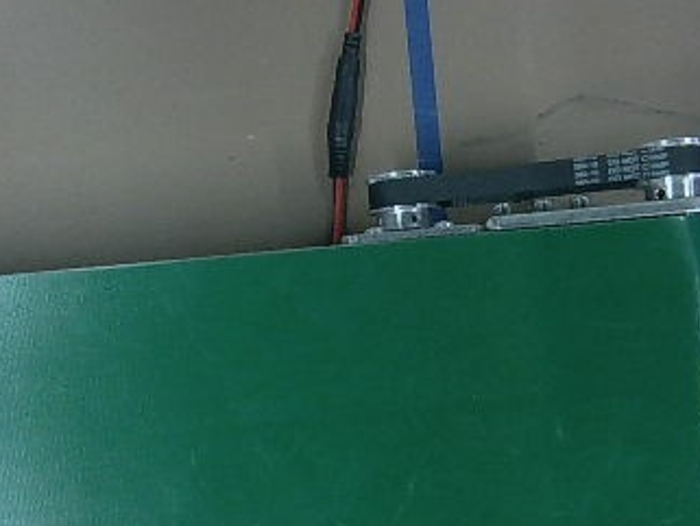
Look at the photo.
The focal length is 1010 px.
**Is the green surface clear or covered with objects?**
Clear, with nothing resting on it

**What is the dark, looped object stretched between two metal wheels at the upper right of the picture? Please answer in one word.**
Belt

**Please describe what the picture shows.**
The picture shows a smooth green surface with a black belt running around metal pulleys along its far edge, and a red and black cable and a blue strip against a greyish-brown background.

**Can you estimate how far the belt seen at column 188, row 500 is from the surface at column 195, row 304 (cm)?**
6.8 cm.

